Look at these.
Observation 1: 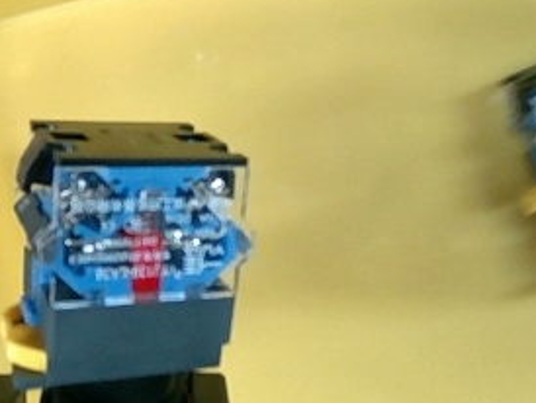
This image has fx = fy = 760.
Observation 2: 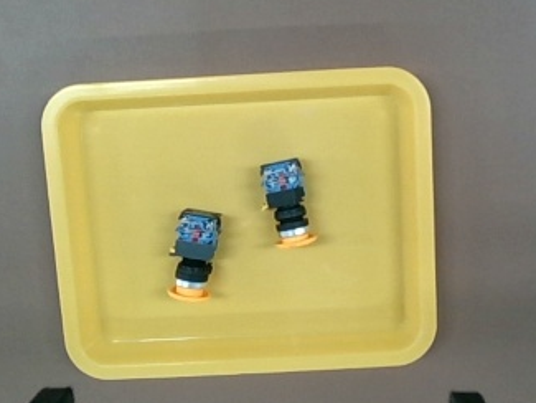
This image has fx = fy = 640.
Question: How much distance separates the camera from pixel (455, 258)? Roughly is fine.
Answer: 58 cm

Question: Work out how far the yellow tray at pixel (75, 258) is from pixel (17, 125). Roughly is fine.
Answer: 13 cm

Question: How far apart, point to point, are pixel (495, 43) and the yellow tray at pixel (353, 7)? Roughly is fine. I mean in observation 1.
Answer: 5 cm

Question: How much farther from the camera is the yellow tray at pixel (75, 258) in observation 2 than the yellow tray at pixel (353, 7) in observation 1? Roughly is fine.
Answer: 35 cm

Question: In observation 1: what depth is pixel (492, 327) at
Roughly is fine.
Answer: 28 cm

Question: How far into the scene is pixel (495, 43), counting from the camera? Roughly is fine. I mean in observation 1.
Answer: 25 cm

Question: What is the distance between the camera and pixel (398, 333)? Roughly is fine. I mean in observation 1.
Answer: 27 cm

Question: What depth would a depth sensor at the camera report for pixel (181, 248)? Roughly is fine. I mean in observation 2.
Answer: 57 cm

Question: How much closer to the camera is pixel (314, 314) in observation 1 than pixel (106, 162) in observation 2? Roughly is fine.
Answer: 32 cm

